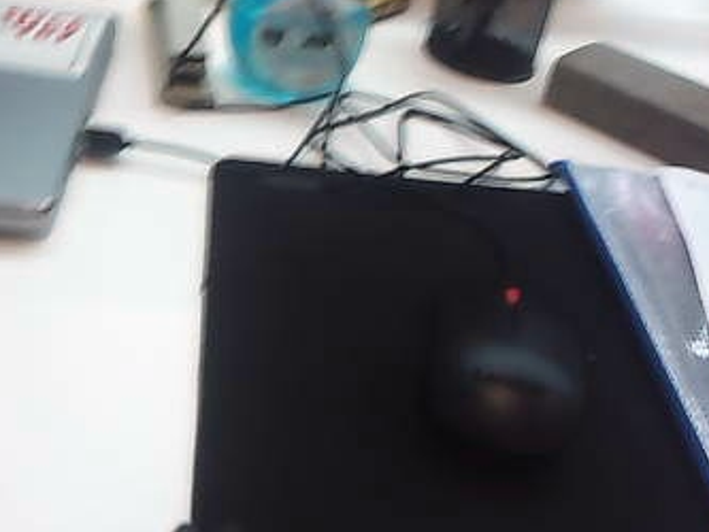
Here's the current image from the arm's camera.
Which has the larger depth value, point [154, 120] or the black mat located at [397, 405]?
point [154, 120]
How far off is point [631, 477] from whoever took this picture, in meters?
about 0.386 m
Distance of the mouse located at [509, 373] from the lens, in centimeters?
about 37.8 cm
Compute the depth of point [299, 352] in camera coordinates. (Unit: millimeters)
about 408 mm
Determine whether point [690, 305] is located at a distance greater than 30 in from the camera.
no
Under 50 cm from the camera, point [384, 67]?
no
